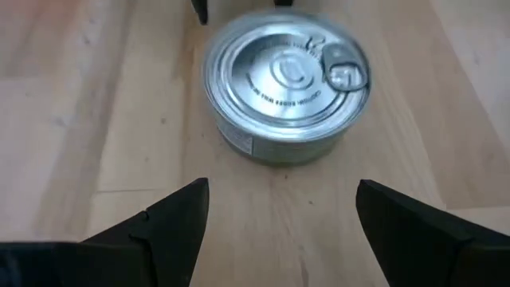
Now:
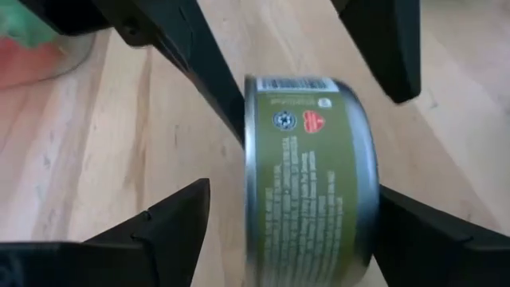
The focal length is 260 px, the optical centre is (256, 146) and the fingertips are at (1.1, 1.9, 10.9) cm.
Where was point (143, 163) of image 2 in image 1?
[191, 60]
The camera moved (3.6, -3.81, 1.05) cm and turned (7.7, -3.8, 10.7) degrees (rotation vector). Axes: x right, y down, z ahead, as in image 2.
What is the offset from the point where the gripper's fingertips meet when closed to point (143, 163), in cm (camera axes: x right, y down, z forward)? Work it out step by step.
Same point in image 1: (191, 60)
Lens distortion: small
Without the rotation = (191, 60) rotated by (-7.7, 3.8, -10.7) degrees = (200, 109)
Parallax in x = 200 - 143 = 57 px
Pixels from centre = 200 - 256 = -56 px
Depth = (focal length × move right - pixels from centre × move ahead) / parallax = (260 × 3.6 - (-56) × 1.05) / 57 = (936 - (-58.8)) / 57 = 994.8 / 57 = 17.5 cm
Right of the camera = (x - centre x) × depth / focal length = (143 - 256) × 17.5 / 260 = -7.6 cm
Down from the camera = (y - centre y) × depth / focal length = (163 - 146) × 17.5 / 260 = 1.1 cm
From the fingertips = (right, down, depth) - fingertips = (-7.6, 1.1, 17.5) - (1.1, 1.9, 10.9) = (-8.7, -0.8, 6.6) cm
Is that point where the fingertips would close? no
